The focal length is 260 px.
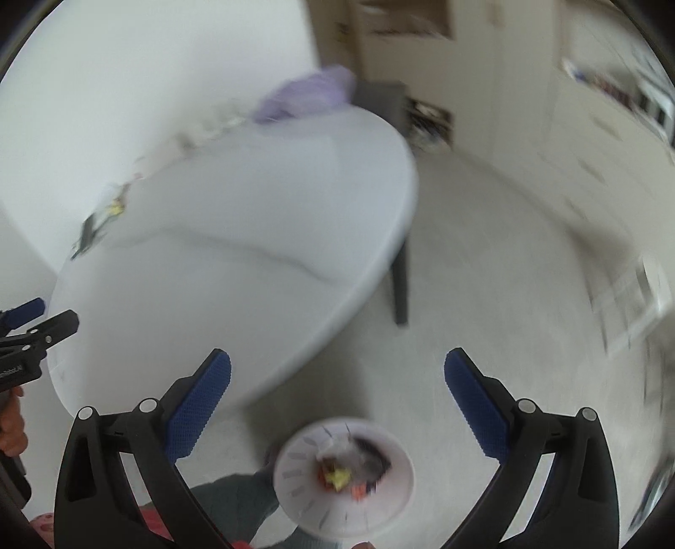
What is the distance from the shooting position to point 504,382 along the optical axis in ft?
2.70

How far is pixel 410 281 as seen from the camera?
3.861ft

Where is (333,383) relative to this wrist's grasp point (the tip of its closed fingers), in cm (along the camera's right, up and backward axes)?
(-1.4, -37.3, -83.1)

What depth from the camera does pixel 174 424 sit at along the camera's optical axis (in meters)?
0.06

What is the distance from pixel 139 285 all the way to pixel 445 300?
3.654 ft

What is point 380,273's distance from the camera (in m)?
0.33

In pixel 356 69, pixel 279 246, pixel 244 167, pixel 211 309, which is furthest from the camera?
pixel 356 69

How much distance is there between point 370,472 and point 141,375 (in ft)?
1.70

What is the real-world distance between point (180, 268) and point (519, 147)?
192.7 centimetres

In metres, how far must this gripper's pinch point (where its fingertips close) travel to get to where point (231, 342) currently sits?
0.22

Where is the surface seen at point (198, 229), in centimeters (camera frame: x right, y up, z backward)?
(-26.9, 9.5, -44.8)

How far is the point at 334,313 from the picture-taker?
298 mm

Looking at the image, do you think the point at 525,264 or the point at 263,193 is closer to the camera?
the point at 263,193

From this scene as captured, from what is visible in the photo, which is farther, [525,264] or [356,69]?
[356,69]

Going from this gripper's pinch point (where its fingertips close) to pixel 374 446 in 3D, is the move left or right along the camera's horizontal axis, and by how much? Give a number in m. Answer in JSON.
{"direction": "right", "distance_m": 0.082}

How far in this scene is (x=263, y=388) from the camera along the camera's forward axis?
0.26 meters

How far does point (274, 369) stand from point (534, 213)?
1789mm

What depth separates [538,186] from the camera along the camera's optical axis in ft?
4.20

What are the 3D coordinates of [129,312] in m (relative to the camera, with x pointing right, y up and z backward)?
(-0.373, -0.061, -0.356)

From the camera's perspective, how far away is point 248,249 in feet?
1.27

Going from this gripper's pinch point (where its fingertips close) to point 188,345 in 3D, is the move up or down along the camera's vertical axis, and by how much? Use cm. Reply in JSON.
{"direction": "down", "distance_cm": 5.4}

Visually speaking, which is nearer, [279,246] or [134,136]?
[279,246]

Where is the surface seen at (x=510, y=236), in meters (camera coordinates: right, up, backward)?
(0.995, 0.242, -1.236)

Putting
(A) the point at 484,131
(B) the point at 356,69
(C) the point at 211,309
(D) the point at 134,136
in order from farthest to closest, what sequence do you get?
(B) the point at 356,69
(A) the point at 484,131
(D) the point at 134,136
(C) the point at 211,309

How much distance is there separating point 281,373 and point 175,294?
233mm

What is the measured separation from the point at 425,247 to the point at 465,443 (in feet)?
3.10

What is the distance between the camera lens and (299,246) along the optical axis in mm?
370
